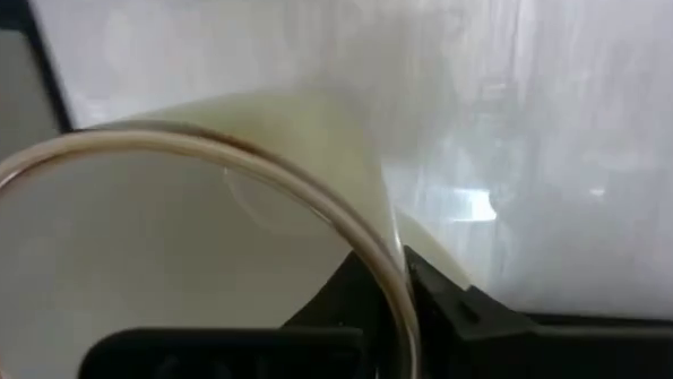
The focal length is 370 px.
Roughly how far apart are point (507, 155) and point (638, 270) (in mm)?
98

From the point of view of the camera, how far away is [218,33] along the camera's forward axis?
197mm

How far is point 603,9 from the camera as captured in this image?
15.5 cm

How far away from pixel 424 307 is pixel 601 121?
0.157 metres

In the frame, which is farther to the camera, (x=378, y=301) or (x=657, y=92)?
(x=657, y=92)

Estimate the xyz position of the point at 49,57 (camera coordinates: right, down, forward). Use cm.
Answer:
(-17.5, -8.1, 22.6)

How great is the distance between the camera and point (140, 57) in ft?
0.695

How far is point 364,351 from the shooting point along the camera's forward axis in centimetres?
3.7

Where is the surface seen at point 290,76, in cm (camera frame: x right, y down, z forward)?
(-2.5, -6.1, 19.7)

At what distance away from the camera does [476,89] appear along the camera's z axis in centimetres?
17.9

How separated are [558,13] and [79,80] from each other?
0.870 ft

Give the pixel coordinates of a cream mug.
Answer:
(198, 266)

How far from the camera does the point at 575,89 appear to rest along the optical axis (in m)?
0.169

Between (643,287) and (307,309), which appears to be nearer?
(307,309)

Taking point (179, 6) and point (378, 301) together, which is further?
point (179, 6)

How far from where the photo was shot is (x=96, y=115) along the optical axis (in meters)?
0.233

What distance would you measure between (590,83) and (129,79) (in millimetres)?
248

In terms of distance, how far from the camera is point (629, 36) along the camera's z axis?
0.157 m
